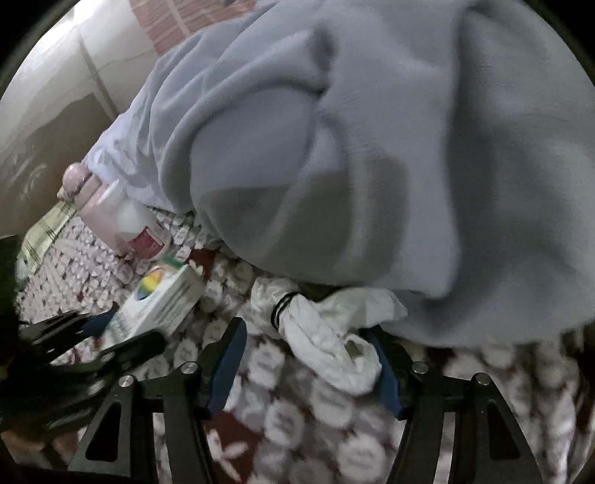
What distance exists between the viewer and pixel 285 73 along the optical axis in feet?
0.23

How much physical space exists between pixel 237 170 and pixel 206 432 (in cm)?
16.0

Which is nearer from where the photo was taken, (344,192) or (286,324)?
(344,192)

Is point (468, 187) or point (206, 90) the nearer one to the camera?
point (468, 187)

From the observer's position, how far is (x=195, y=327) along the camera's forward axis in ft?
0.56

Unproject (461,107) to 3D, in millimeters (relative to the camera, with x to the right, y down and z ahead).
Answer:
(53, -51, 47)

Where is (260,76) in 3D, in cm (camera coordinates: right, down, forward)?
(-1.6, -7.8, 7.1)

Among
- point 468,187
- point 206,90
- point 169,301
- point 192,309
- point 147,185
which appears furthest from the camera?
point 147,185

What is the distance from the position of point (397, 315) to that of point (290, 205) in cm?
6.6

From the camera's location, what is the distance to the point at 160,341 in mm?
140

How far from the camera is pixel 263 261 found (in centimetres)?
12.0

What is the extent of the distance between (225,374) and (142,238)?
0.722 feet

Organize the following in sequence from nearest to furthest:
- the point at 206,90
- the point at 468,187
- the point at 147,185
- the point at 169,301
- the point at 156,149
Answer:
1. the point at 468,187
2. the point at 206,90
3. the point at 156,149
4. the point at 169,301
5. the point at 147,185

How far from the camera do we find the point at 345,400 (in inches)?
4.08

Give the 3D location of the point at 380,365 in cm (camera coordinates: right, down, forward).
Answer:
(3.4, 4.2, 8.4)

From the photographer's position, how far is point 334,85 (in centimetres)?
6.2

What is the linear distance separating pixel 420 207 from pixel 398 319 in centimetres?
5.2

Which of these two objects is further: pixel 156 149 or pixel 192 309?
pixel 192 309

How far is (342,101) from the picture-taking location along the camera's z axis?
0.06 m

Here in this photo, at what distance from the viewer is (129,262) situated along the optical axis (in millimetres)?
263

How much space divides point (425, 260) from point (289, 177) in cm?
6.2

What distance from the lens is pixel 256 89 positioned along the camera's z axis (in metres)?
0.07

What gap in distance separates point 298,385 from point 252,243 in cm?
8.3
